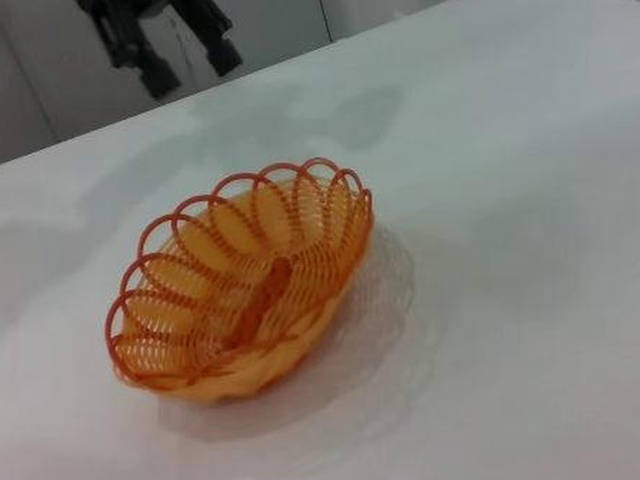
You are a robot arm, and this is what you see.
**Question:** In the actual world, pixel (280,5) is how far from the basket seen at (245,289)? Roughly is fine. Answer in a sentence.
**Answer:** The actual distance between pixel (280,5) and the basket seen at (245,289) is close to 162 cm.

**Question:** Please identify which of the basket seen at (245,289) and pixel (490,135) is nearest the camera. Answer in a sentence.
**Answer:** Comparing the basket seen at (245,289) with pixel (490,135), the nearer to the camera is the basket seen at (245,289).

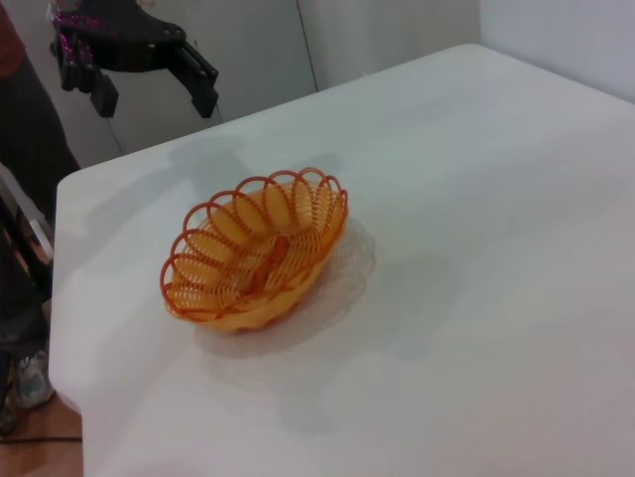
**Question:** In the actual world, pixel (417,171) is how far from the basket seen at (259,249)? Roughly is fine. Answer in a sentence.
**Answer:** The actual distance between pixel (417,171) and the basket seen at (259,249) is close to 18 cm.

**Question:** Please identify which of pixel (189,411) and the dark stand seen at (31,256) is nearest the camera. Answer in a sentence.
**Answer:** Comparing pixel (189,411) with the dark stand seen at (31,256), the nearer to the camera is pixel (189,411).

